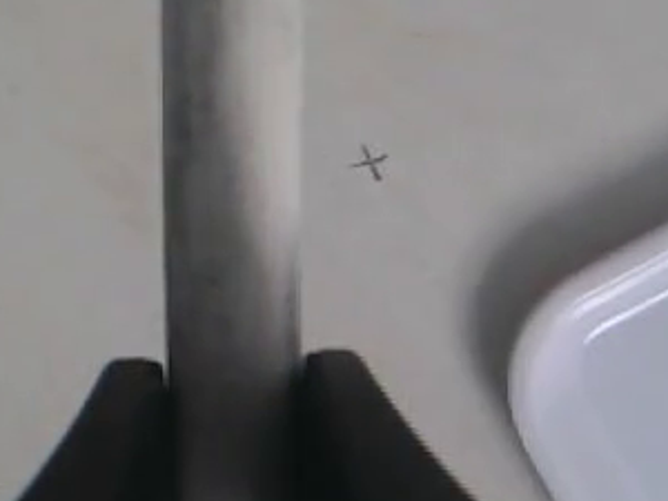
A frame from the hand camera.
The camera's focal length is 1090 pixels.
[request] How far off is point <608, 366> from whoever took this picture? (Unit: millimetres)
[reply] about 288 mm
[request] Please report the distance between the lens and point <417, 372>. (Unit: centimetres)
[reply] about 28.8 cm
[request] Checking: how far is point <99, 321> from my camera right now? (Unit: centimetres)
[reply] about 27.9 cm
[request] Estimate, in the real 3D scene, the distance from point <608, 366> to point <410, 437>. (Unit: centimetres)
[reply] about 19.8 cm
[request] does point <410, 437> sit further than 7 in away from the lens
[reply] no
